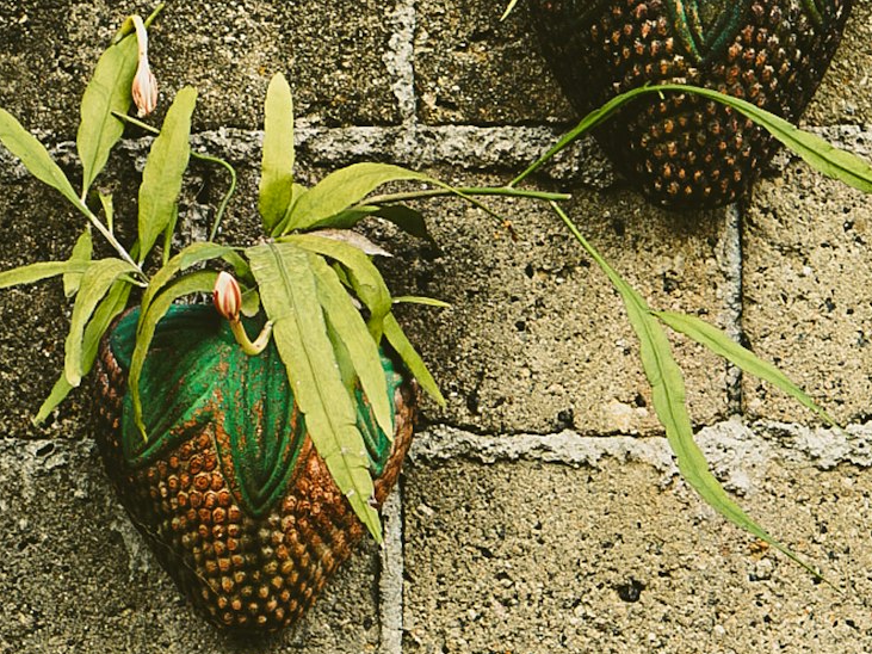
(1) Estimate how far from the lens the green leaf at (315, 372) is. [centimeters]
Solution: ~132.5 cm.
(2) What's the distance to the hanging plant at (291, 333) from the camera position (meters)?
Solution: ~1.338 m.
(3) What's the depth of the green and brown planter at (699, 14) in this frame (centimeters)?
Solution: ~145.6 cm.
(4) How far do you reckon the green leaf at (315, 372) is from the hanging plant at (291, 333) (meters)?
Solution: ~0.035 m.
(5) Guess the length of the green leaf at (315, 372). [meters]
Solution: ~0.213 m.
